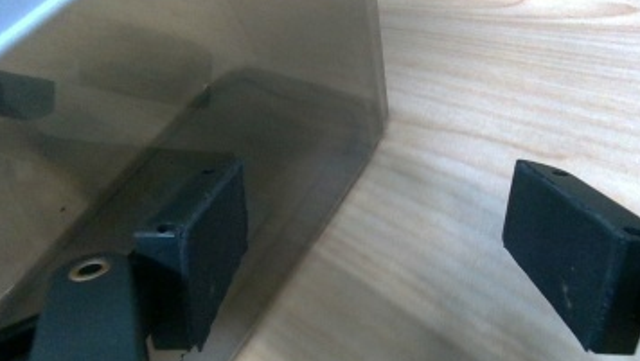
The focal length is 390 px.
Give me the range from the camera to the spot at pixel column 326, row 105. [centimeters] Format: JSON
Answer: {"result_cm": 12.1}
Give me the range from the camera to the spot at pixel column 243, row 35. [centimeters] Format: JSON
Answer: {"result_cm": 8.2}
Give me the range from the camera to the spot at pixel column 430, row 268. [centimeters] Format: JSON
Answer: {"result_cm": 13.8}
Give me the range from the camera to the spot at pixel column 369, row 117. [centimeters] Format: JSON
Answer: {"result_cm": 16.0}
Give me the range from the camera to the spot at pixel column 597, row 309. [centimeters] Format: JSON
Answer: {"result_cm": 6.9}
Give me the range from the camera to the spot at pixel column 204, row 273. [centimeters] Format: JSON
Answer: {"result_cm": 7.4}
